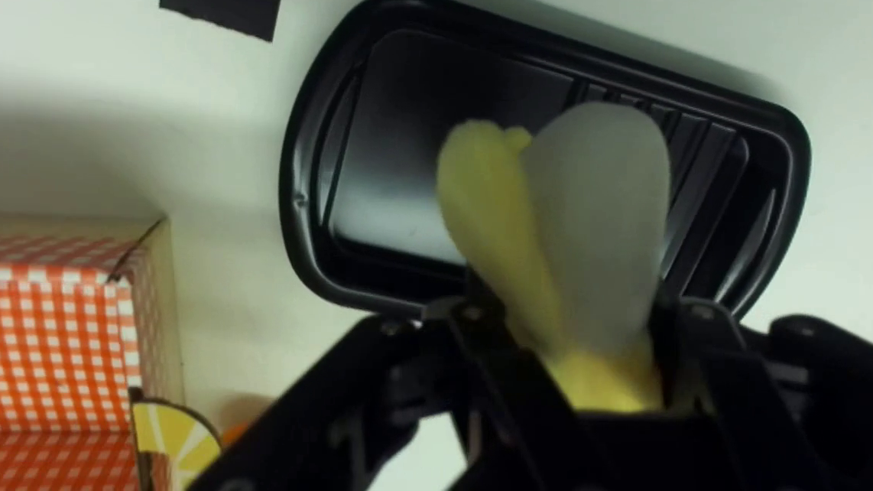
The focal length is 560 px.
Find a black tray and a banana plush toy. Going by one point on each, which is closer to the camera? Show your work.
Black tray: pixel (428, 63), depth ~ 26.3 cm
Banana plush toy: pixel (553, 199), depth ~ 14.0 cm
Compare the depths: 14.0 < 26.3
Closer to the camera: banana plush toy
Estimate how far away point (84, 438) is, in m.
0.322
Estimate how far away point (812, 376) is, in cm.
11.3
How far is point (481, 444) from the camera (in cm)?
10.3
